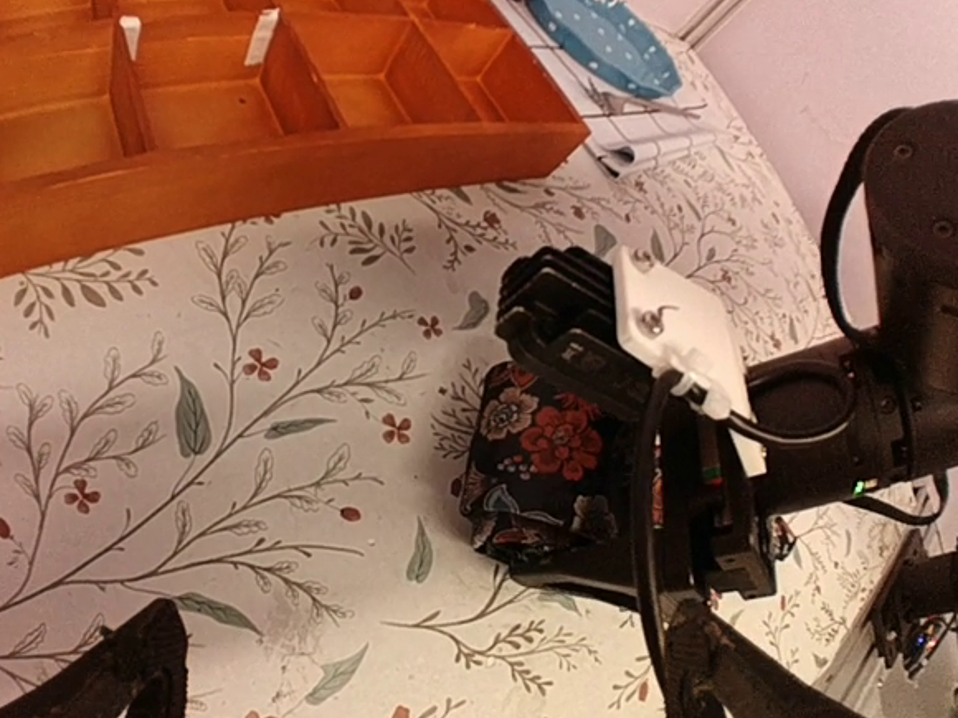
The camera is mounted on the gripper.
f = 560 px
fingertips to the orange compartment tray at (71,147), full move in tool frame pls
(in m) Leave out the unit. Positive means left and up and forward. (0.162, 0.081, 0.169)
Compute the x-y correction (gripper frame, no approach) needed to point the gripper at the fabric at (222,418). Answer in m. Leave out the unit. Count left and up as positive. (0.078, -0.023)
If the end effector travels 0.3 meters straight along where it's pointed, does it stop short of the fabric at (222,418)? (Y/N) N.
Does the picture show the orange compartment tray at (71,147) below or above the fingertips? Above.
